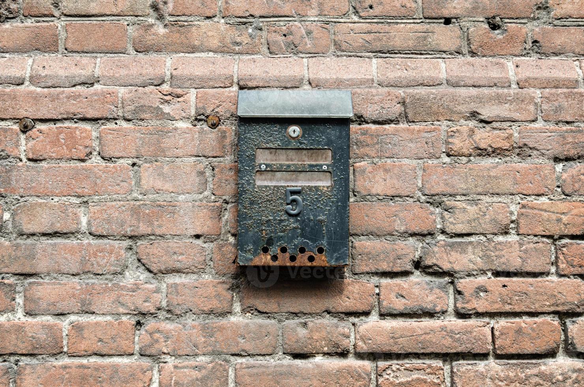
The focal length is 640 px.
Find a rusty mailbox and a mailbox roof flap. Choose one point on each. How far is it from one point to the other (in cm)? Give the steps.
Rusty mailbox: pixel (293, 177), depth ≈ 98.3 cm
Mailbox roof flap: pixel (295, 103), depth ≈ 99.6 cm
Difference in the image plane ≈ 11.6 cm
Depth difference = 99.6 − 98.3 = 1.3 cm
Total distance = √(difference in the image plane² + depth difference²) = √(11.6² + 1.3²) = 11.7 cm
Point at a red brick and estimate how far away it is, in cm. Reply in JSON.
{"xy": [209, 338], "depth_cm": 102.3}
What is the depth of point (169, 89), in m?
1.054
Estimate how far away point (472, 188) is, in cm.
104.6
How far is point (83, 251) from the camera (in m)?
1.031
